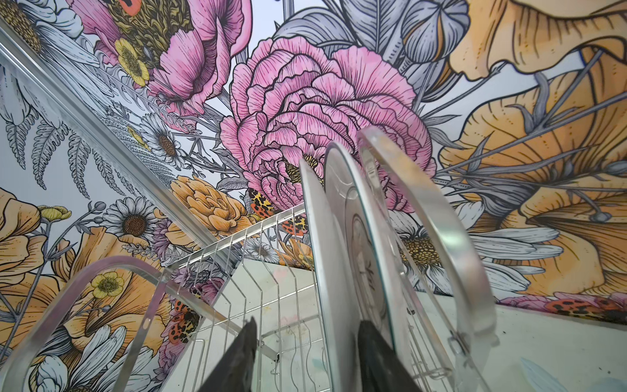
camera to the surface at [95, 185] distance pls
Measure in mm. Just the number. 517
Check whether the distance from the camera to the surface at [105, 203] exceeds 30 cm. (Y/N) Y
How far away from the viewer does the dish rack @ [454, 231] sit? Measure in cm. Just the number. 10.5
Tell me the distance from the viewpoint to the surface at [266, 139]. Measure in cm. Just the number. 35.8
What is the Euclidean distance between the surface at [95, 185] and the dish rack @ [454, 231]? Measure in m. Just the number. 0.706
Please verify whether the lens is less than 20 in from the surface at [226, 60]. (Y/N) Y
